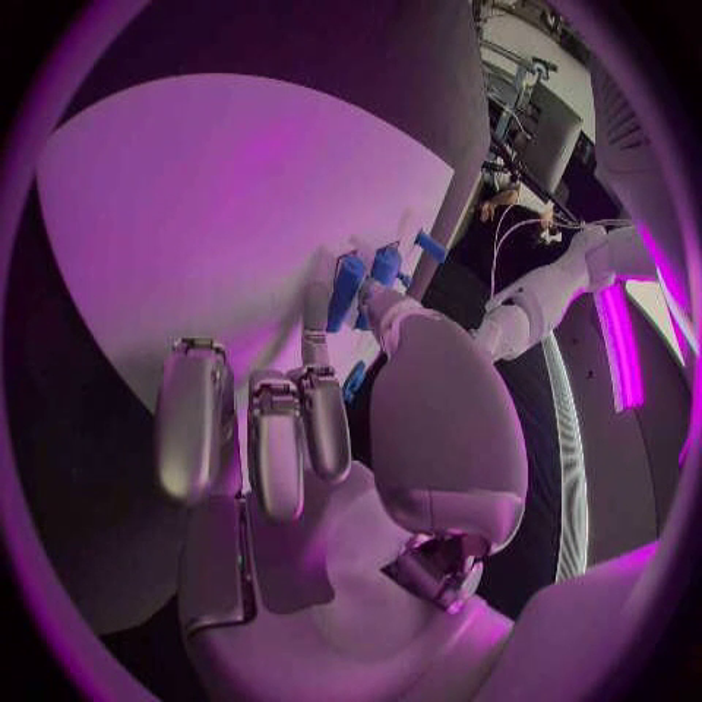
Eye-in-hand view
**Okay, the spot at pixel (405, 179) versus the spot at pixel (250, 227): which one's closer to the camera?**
The spot at pixel (250, 227), it seems.

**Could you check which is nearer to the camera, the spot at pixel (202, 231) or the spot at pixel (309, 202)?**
It's the spot at pixel (202, 231).

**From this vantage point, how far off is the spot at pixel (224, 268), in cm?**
It's 6.9 cm away.

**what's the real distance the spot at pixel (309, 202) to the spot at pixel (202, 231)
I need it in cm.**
It comes to 5.3 cm.

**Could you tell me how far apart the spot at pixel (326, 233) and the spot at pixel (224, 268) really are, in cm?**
Best guess: 6.2 cm.

